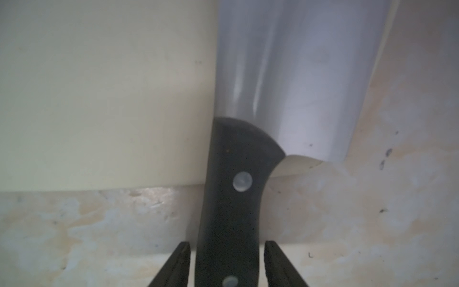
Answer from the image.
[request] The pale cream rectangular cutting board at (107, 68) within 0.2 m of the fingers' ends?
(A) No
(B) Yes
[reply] (B) Yes
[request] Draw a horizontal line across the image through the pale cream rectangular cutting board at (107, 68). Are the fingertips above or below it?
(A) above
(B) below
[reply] (B) below
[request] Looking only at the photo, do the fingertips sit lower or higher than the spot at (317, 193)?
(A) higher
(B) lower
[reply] (B) lower
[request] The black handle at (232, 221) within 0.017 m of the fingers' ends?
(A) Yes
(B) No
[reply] (B) No
